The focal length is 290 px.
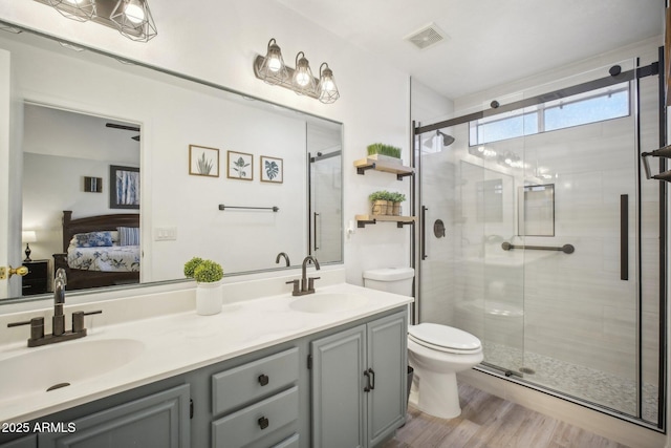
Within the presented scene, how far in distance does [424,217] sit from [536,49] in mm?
1611

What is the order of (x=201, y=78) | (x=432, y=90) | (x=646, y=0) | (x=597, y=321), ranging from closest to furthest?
(x=201, y=78), (x=646, y=0), (x=597, y=321), (x=432, y=90)

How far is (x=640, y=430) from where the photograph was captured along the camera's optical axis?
5.72ft

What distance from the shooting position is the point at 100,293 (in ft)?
4.06

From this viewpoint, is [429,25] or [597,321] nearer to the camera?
[429,25]

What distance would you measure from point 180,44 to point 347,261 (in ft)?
5.41

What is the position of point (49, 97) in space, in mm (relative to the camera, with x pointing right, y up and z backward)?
(-1125, 500, -1161)

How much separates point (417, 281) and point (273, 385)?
1.96m

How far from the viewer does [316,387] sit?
1282 millimetres

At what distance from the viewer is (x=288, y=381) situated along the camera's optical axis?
119 centimetres

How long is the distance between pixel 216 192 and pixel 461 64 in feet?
7.76

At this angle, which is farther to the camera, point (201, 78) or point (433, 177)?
point (433, 177)

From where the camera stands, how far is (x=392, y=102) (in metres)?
2.62

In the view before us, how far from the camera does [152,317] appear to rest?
133 cm

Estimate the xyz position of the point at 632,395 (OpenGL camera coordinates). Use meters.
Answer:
(2.09, -1.20, -2.07)

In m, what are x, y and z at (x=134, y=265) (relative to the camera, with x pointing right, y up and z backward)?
(-0.91, -0.19, -1.33)

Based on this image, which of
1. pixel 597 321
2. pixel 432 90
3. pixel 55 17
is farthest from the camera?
pixel 432 90

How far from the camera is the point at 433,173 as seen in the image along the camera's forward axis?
295cm

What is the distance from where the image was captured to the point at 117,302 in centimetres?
125

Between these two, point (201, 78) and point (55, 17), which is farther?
point (201, 78)

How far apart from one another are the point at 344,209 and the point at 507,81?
7.24ft

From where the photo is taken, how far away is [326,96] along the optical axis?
201cm

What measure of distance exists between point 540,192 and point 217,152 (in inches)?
109
